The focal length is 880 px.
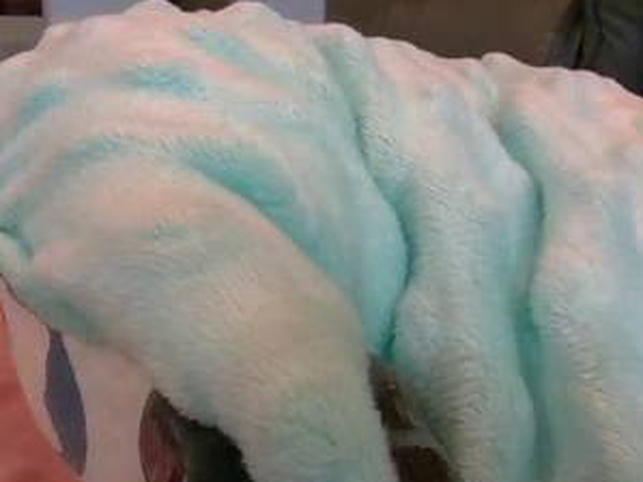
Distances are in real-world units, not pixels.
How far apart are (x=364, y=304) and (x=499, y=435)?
0.023 m

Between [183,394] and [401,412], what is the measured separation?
0.020m

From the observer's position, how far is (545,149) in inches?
5.48

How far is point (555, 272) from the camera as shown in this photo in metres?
0.110

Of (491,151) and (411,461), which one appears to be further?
(491,151)

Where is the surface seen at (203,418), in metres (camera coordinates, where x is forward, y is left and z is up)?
(0.072, 0.010, -0.015)

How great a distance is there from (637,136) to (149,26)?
3.20 inches

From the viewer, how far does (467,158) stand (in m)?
0.131

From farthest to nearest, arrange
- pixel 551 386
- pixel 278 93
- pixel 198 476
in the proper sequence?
pixel 278 93 > pixel 551 386 > pixel 198 476

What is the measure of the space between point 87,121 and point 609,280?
6.7 cm

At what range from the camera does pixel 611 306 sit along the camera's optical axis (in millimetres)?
105

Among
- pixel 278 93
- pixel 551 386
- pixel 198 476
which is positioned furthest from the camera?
pixel 278 93

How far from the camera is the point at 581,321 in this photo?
103 millimetres

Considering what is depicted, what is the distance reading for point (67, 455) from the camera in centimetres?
12.4

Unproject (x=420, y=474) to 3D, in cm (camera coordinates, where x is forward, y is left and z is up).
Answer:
(7.0, -0.8, -1.9)

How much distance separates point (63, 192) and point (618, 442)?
0.068 meters

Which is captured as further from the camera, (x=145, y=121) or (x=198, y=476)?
(x=145, y=121)

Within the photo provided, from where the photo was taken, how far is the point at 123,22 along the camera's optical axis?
0.488 ft

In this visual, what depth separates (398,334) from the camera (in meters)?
0.108

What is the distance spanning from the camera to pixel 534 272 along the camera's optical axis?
0.370ft

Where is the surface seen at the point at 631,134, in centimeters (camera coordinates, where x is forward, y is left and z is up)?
(15.2, -5.0, 1.7)

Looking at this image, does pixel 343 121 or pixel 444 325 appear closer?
pixel 444 325
